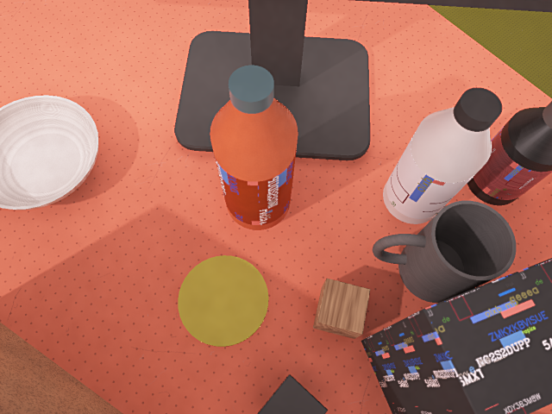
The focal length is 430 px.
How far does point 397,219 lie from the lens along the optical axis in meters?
0.448

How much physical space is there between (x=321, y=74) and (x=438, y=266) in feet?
0.901

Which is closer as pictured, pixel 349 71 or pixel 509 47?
pixel 349 71

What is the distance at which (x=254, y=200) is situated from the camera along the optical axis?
371 mm

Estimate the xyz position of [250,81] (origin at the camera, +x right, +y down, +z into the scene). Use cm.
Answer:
(-1.7, -8.2, 28.0)

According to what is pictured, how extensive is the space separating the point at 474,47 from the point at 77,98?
19.41 inches

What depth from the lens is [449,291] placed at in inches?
14.55

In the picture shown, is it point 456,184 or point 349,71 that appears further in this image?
point 349,71

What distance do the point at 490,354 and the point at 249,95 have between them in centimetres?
20.6

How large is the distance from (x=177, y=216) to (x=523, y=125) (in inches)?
13.32

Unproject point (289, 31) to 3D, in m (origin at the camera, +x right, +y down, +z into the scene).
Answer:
(0.013, -0.175, 0.424)

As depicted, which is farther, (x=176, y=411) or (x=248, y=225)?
(x=248, y=225)

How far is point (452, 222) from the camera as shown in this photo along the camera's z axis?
0.390 m

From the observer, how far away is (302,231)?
17.35 inches

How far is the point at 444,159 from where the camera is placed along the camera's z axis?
1.106 ft

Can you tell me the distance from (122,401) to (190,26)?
1.440ft

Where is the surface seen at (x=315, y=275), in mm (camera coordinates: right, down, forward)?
(39, 68, 423)

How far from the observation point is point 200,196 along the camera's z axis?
17.90 inches

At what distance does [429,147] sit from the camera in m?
0.341

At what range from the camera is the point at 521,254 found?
0.434 metres

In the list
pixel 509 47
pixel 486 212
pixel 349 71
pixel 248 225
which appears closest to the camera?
pixel 486 212

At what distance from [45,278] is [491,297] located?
39.1cm

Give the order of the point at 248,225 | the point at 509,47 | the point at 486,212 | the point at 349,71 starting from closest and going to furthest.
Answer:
the point at 486,212 < the point at 248,225 < the point at 349,71 < the point at 509,47
